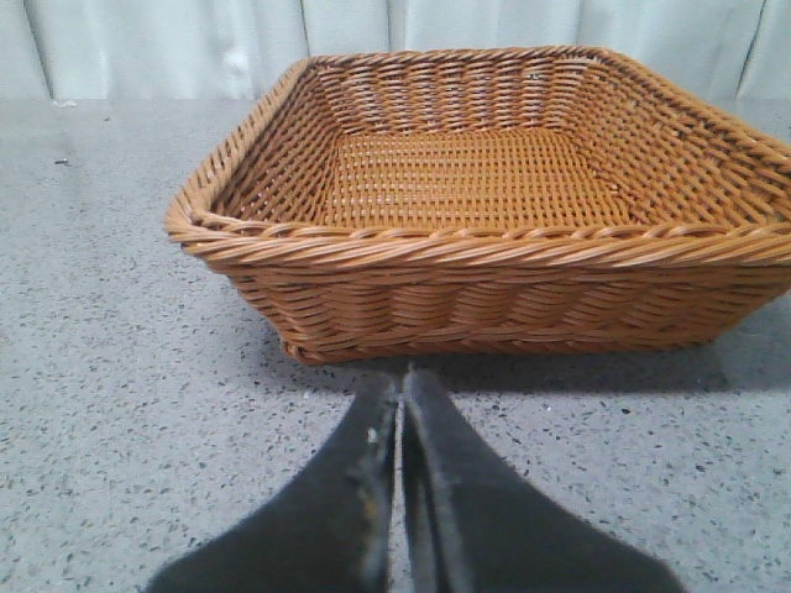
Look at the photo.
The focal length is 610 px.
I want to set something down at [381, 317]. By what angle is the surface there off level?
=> 66 degrees.
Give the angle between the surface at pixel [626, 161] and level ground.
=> 64 degrees.
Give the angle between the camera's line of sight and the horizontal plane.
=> 31 degrees.
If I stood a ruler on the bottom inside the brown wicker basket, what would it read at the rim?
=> 56 millimetres.
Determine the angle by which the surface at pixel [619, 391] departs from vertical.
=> 90 degrees.
